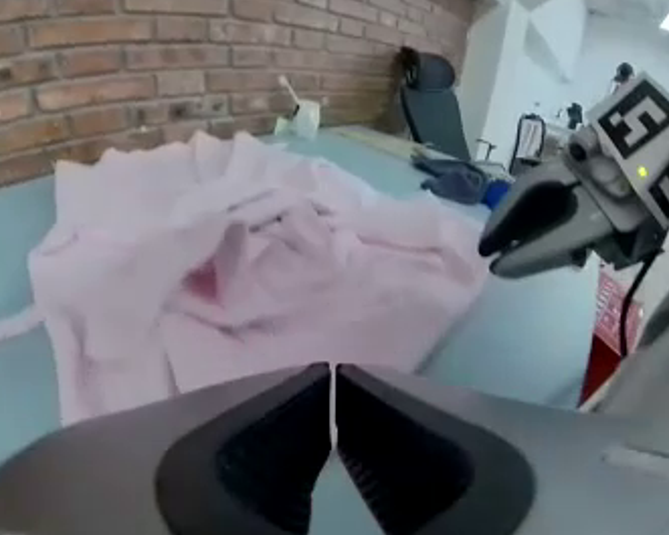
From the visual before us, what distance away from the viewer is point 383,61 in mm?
946

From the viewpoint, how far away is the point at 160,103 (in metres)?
0.54

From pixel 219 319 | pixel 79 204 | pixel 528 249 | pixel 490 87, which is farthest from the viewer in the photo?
pixel 490 87

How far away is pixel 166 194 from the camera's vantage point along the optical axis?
0.41 metres

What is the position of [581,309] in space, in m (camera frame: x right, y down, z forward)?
(0.316, 0.064, 0.337)

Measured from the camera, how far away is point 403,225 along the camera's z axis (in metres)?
0.40

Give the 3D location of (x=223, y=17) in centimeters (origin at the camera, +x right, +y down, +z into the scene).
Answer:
(-24.9, -55.1, 51.5)

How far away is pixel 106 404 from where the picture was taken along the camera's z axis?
0.583ft

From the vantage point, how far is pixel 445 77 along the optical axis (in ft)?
3.44

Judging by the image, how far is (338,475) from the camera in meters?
0.18

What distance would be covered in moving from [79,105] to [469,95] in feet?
5.75

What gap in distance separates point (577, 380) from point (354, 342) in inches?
8.93

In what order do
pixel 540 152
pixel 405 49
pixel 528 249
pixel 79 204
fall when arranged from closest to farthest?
1. pixel 528 249
2. pixel 79 204
3. pixel 405 49
4. pixel 540 152

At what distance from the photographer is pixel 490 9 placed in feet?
3.79

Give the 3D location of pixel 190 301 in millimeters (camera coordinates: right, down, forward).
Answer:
(-126, 33, 255)

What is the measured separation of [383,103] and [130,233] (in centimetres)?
104.8

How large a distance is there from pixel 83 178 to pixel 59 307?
1.082ft

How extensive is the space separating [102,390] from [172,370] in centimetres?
5.4

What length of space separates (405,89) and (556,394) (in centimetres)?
95.8

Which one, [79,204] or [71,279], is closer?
[71,279]

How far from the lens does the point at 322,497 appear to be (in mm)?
170

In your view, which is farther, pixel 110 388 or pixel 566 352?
pixel 566 352

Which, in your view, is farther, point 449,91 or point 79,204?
point 449,91
